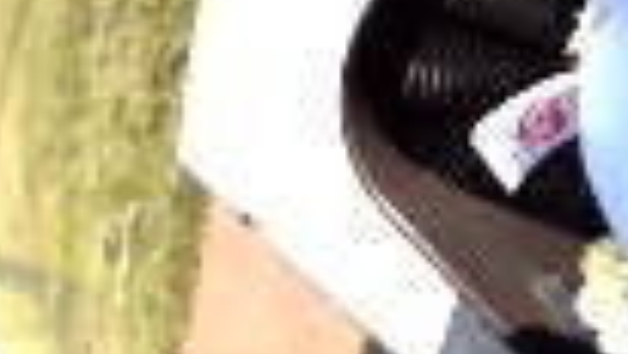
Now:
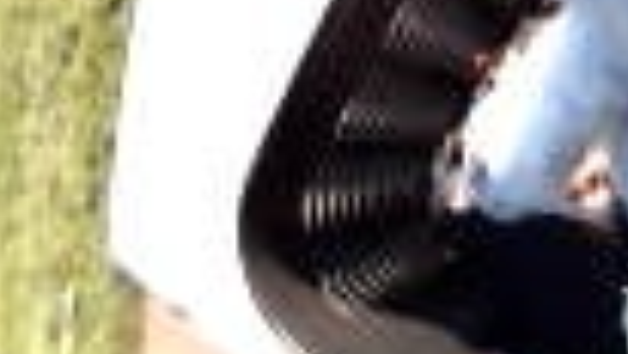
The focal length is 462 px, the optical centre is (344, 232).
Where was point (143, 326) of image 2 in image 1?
[200, 249]
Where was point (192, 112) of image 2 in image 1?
[273, 13]
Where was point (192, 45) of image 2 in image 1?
out of view
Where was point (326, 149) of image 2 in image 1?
[434, 20]
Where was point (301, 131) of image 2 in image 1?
out of view
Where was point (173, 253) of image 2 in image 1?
[245, 157]
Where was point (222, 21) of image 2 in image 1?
out of view
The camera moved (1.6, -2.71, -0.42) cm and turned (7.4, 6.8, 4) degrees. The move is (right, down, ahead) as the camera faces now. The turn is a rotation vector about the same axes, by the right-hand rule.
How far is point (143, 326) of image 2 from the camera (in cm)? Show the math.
In image 1: (200, 249)
Lens distortion: too large to triangulate
Estimated depth ≈ 147.3 cm
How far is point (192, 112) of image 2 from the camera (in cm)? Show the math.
In image 1: (273, 13)
Lens distortion: too large to triangulate
Estimated depth ≈ 37.7 cm
